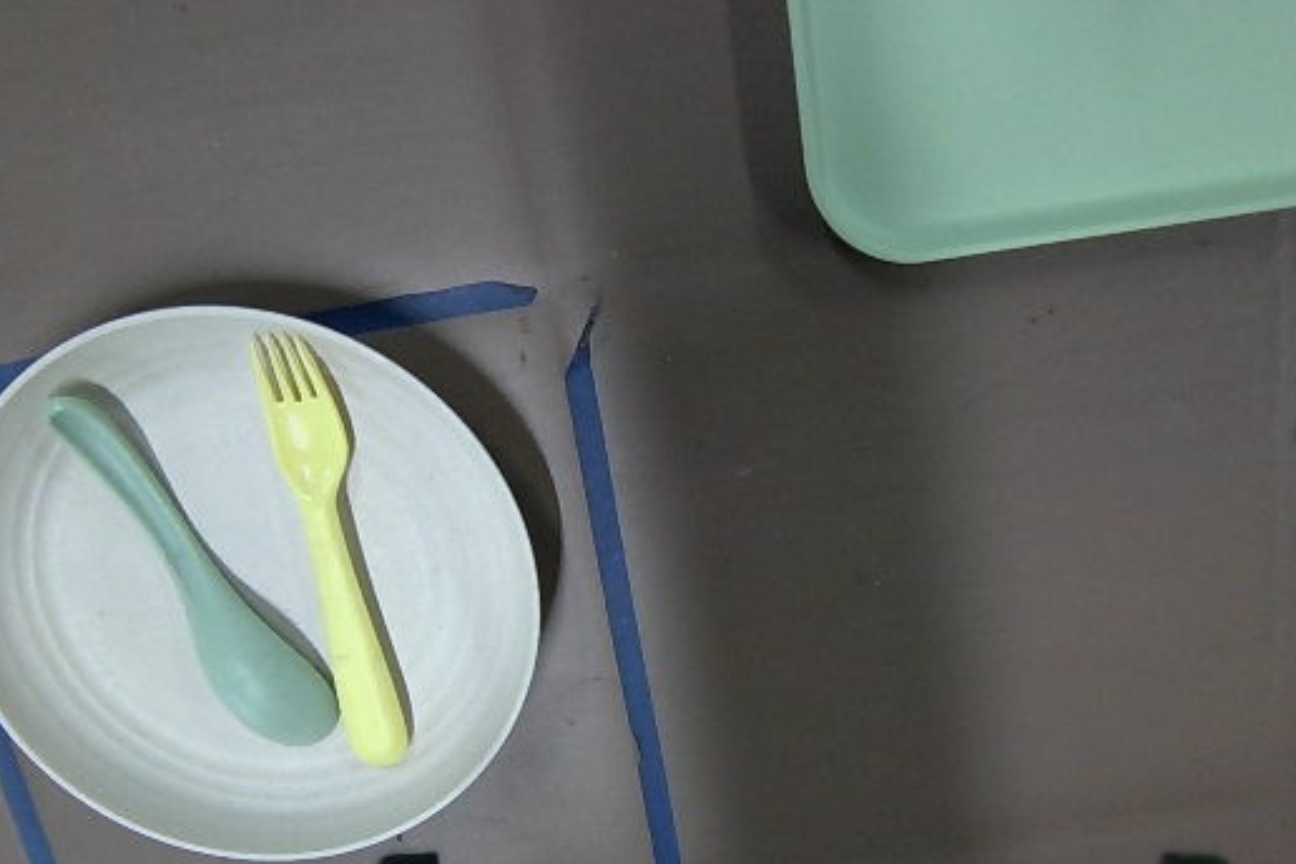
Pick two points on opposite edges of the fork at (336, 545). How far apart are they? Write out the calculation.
Actual size ~ 16.0 cm
Edges: (284, 335), (390, 762)
Apparent size = sqrt((390 - 284)**2 + (762 - 335)**2) = 440 px
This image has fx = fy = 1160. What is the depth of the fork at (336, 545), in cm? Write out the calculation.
Depth = focal length * actual size / apparent size = 1160 * 16.0 / 440 = 42.2 cm
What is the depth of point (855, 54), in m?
0.372
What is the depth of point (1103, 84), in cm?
37.6
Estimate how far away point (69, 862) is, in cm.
46.0
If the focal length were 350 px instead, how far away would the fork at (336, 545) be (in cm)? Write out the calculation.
Depth = focal length * actual size / apparent size = 350 * 16.0 / 440 = 12.7 cm
